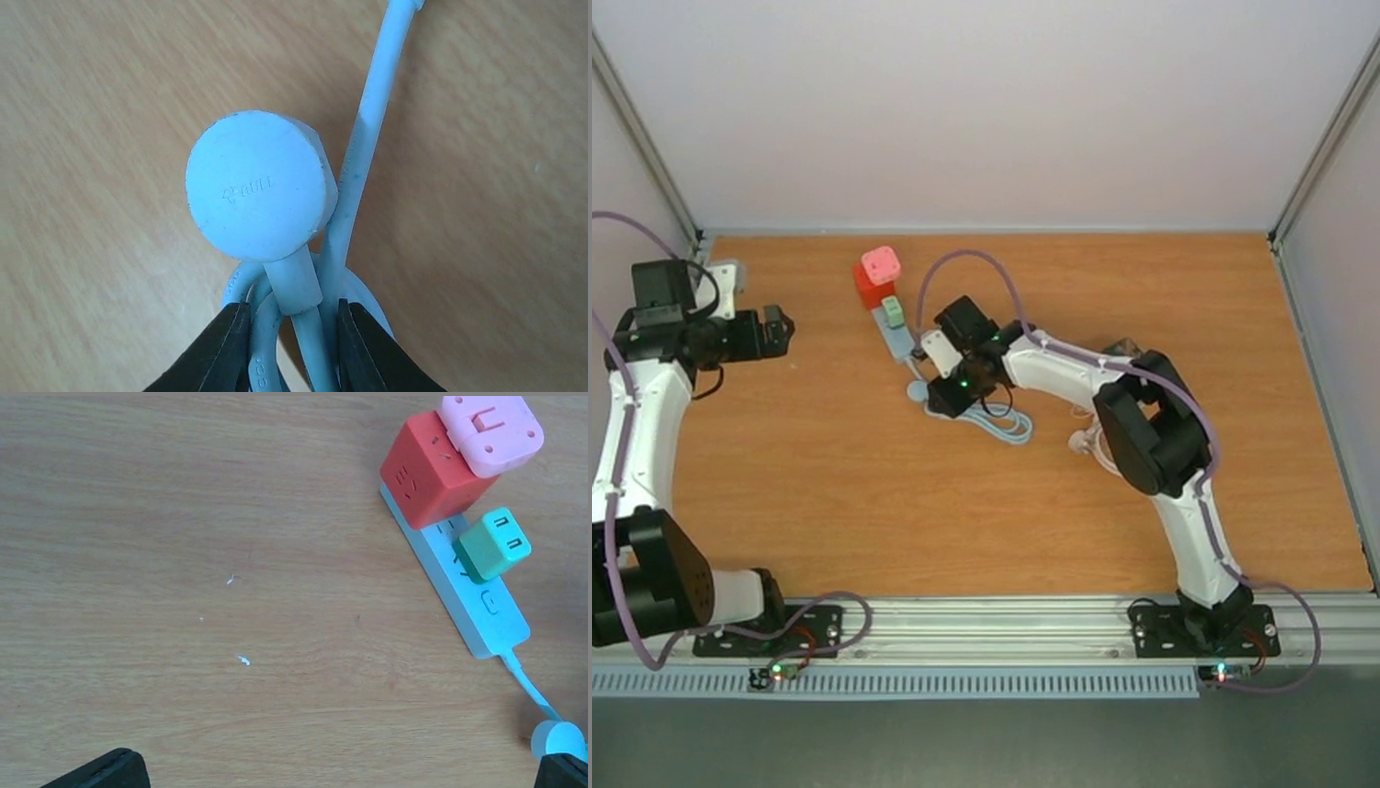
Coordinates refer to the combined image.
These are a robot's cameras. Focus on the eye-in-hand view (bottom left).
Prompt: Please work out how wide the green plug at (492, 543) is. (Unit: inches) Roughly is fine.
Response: 2 in

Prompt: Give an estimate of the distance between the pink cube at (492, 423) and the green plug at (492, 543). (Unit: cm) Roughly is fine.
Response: 8 cm

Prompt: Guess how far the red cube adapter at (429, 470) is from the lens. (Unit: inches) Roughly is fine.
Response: 11 in

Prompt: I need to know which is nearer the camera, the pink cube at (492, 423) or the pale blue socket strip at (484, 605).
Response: the pink cube

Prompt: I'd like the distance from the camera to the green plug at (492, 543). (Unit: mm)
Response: 292 mm

